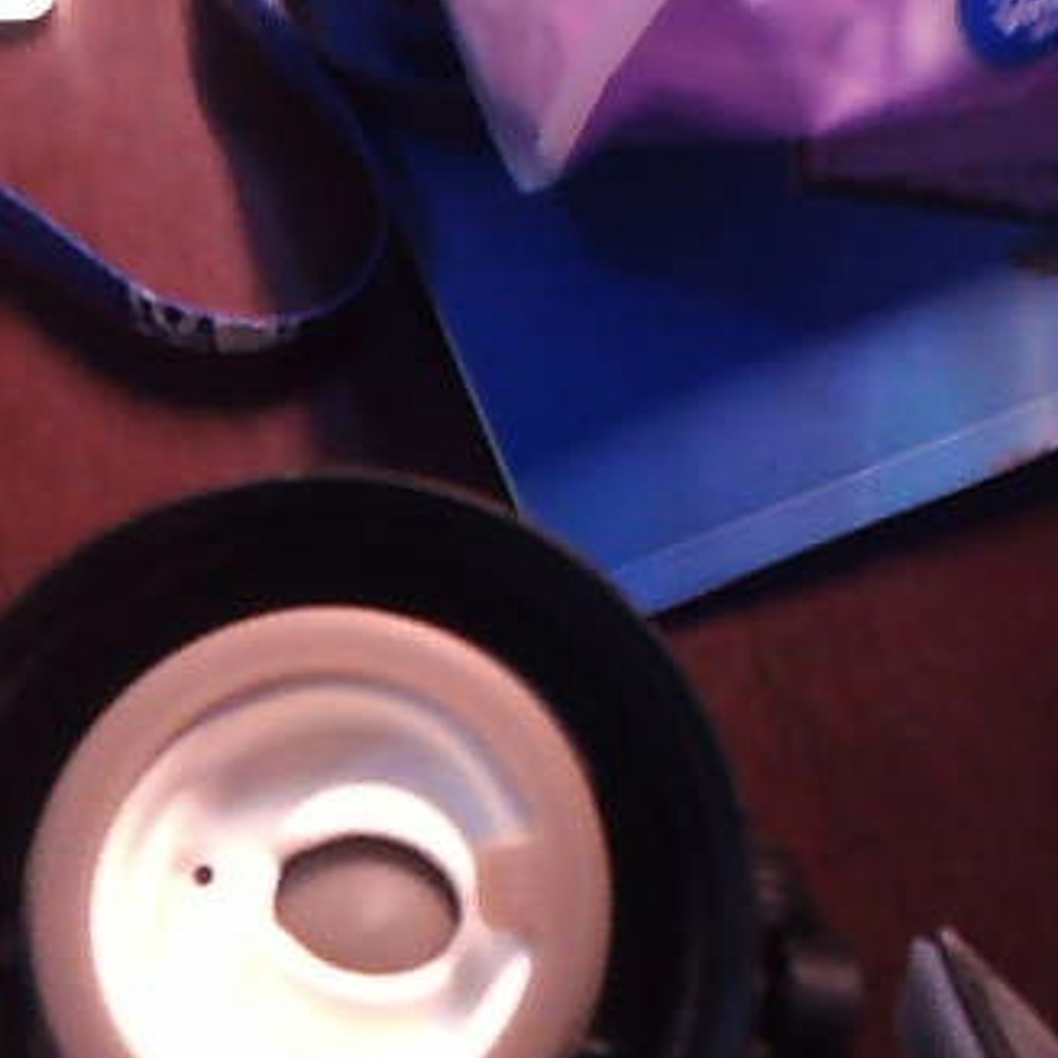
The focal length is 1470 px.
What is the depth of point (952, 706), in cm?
22.4
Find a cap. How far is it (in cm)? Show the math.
Position in the image: (321, 878)
Edges: (27, 884), (606, 884)
Span in pixels = 606 − 27 = 579 px
True span ≈ 4.0 cm
Distance = focal length × true span ÷ span in pixels = 1470 × 4.0 ÷ 579 = 10.2 cm
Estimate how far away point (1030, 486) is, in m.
0.236
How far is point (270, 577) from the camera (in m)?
0.114
